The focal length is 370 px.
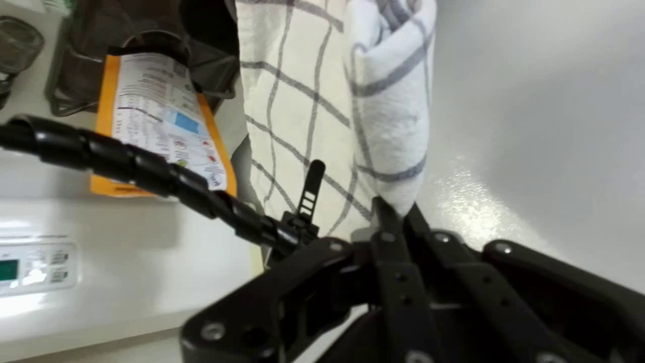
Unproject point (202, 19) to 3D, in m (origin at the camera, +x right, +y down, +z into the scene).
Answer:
(-0.110, -0.146, 0.332)

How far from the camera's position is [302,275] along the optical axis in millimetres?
105

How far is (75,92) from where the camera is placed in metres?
0.465

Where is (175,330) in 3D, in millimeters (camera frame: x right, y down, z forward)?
(-218, 215, 539)

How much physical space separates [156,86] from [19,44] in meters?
0.151

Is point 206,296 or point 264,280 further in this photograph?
point 206,296

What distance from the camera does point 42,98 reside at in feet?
1.531

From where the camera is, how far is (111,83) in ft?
1.289

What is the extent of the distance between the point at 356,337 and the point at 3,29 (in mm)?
496

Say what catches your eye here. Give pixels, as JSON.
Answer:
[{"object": "towel", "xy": [302, 101]}]

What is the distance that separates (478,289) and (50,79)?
21.23 inches

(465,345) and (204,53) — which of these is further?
(204,53)

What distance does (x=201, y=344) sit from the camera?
80mm

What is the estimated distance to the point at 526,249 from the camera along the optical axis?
12.1 cm

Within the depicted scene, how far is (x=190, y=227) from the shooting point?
57.2cm

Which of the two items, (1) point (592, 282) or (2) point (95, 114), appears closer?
(1) point (592, 282)

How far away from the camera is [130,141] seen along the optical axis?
1.187 ft

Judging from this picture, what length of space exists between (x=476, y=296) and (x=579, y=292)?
3.3 cm
